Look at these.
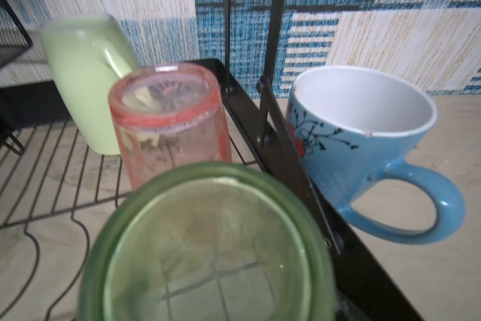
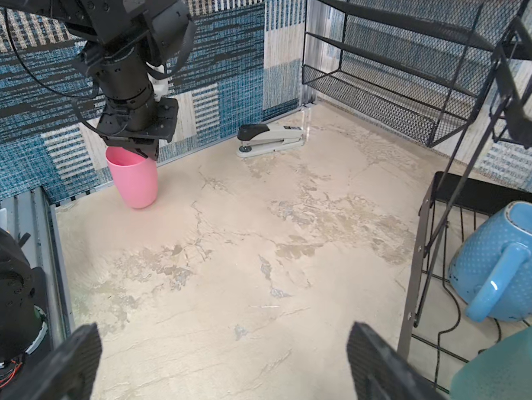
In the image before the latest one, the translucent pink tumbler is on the left.
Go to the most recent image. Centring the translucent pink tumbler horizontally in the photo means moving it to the right.
